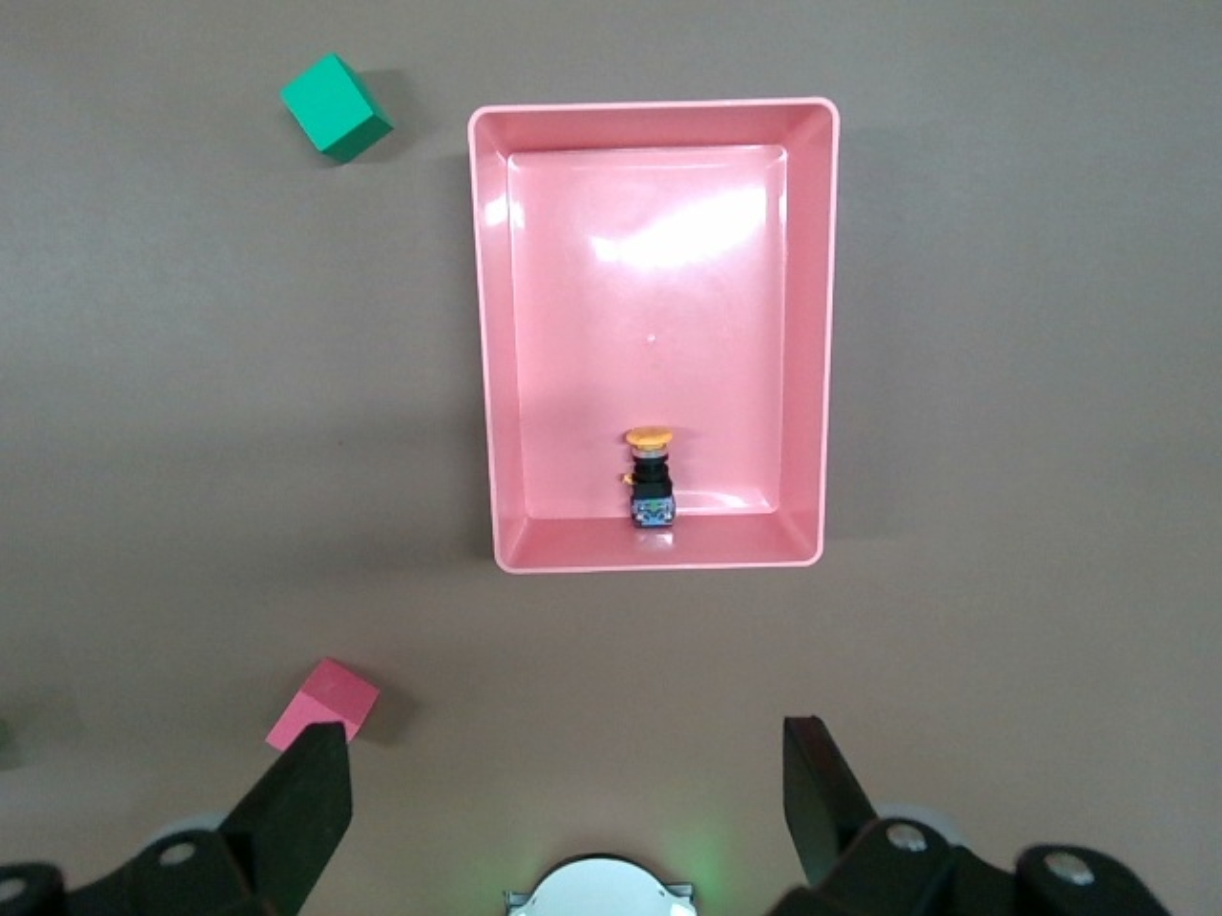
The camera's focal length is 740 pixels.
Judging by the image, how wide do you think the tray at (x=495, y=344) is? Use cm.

Approximately 24.8 centimeters.

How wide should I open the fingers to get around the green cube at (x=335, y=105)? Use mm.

Approximately 55 millimeters.

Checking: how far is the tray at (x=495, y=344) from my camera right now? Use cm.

Approximately 53.4 centimeters.

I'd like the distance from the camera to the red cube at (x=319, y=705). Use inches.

Approximately 24.7 inches.

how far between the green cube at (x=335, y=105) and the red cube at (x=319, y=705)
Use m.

Approximately 0.476 meters.

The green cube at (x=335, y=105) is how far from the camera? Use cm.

Approximately 52.1 centimeters.

